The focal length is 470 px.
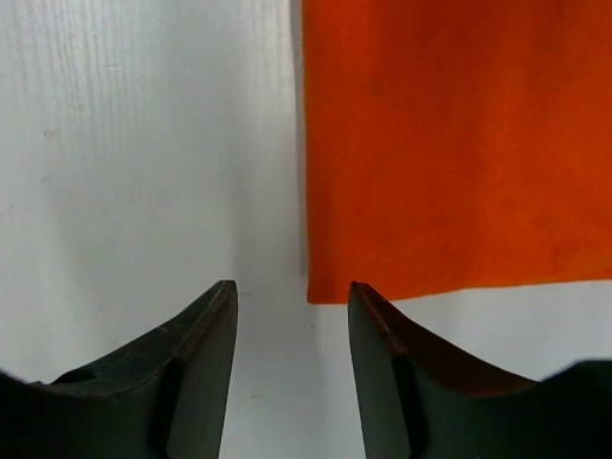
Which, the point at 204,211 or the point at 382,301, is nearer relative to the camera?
the point at 382,301

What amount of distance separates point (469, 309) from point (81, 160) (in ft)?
0.572

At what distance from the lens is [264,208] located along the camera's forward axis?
7.19 inches

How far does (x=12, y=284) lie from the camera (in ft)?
0.576

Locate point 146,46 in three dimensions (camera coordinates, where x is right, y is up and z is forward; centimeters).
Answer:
(-5.5, 6.3, 15.7)

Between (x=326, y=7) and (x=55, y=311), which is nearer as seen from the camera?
(x=326, y=7)

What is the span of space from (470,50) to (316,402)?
0.163 metres

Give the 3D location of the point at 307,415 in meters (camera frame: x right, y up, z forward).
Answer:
(0.000, -0.087, 0.219)

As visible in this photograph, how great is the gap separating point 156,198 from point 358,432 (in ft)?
0.483

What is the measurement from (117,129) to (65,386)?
4.66 inches

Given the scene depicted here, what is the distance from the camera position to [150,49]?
0.157 m

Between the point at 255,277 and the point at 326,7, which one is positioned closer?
the point at 326,7

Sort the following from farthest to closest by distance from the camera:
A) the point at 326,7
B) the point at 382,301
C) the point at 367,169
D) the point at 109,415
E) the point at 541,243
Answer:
the point at 541,243 → the point at 367,169 → the point at 326,7 → the point at 382,301 → the point at 109,415

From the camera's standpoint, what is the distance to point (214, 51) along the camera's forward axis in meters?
0.161

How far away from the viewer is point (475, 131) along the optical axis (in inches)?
7.16

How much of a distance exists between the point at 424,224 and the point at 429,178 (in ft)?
0.063

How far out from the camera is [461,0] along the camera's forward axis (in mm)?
165

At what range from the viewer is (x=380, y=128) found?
0.578ft

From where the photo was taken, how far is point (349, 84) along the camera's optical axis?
0.169m

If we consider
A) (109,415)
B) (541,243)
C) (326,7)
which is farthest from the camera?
(541,243)

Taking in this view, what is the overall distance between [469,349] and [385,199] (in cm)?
9.0

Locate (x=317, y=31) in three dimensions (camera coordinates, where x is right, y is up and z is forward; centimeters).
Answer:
(0.4, 6.9, 16.2)

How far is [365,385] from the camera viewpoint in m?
0.116
